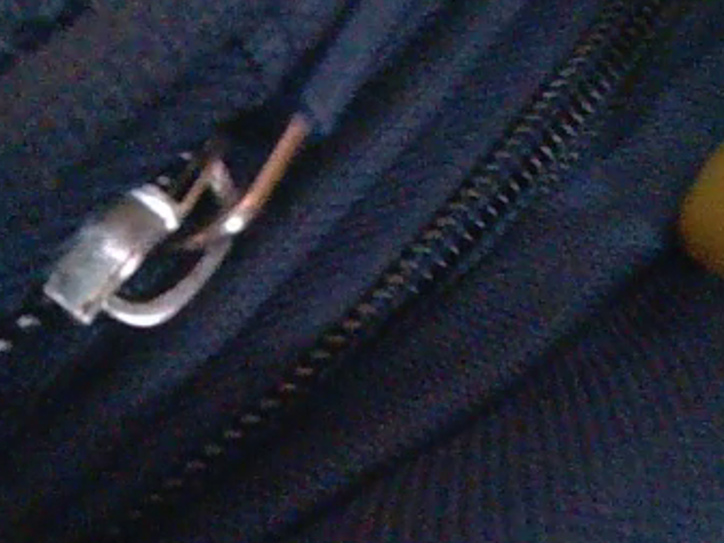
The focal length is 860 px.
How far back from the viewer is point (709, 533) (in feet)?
0.22

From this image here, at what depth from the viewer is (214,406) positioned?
88 millimetres

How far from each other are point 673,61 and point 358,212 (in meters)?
0.04

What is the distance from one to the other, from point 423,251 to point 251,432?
0.087 feet

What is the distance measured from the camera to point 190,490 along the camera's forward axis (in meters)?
0.09

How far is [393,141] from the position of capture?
9.3cm

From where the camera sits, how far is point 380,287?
0.09 metres

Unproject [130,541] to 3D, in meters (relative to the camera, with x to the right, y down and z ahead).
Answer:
(-0.023, 0.027, 0.084)

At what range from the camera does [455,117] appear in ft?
0.31

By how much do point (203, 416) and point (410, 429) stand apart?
0.85 inches

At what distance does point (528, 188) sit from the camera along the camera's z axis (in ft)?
0.32

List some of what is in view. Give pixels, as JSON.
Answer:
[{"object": "zipper slider", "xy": [132, 251]}]

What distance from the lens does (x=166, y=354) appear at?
0.09 m

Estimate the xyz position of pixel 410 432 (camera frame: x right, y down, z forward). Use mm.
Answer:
(5, 16, 84)
